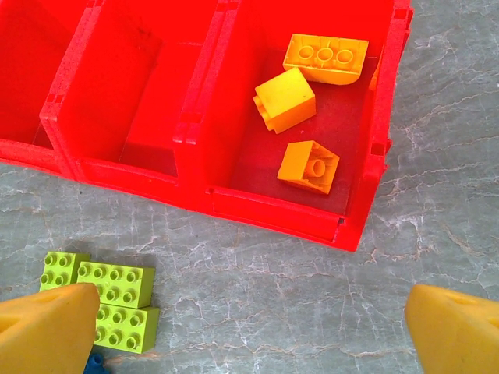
To drag the long lime green brick near (123, 286) across to the red tray near (150, 116), does it go up or down in the image?
up
Compared with 6 cm, is the long lime green brick near (123, 286) wider?
no
Should the long lime green brick near (123, 286) be slid right or left to be centred horizontally, assuming the camera doesn't move?
right
